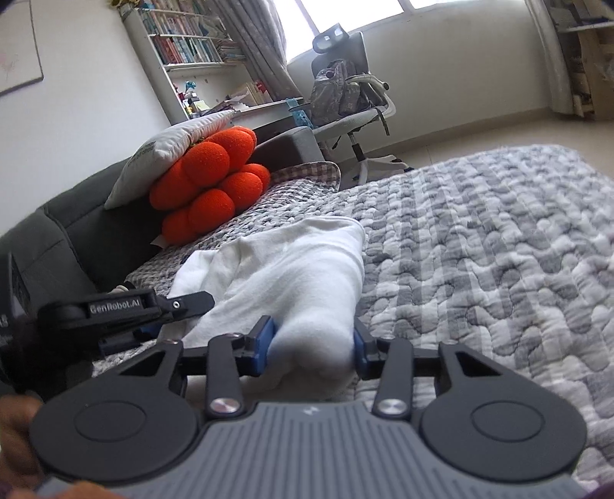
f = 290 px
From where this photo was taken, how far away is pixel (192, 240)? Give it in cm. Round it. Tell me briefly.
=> The range from the camera to pixel (192, 240) is 71 centimeters.
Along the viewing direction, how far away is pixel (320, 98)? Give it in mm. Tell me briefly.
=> Measured from the camera, pixel (320, 98) is 1480 millimeters away.
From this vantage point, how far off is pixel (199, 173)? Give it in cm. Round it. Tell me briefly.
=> Measured from the camera, pixel (199, 173) is 66 centimeters away.
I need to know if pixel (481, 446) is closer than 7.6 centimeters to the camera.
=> yep
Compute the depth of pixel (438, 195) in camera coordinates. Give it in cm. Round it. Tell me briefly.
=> The distance from the camera to pixel (438, 195) is 28 centimeters.
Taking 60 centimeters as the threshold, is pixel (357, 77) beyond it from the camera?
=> yep
